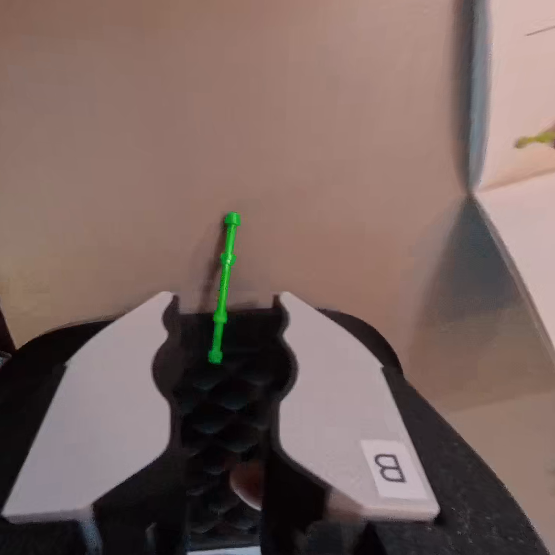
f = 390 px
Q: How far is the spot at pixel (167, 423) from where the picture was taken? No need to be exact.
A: 7 cm
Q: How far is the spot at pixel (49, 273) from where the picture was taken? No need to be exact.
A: 15 cm
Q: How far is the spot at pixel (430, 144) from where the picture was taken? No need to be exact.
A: 16 cm
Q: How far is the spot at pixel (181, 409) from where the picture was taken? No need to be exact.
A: 8 cm
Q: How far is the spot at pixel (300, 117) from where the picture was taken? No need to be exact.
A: 15 cm
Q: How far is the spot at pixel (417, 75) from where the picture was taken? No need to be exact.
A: 15 cm
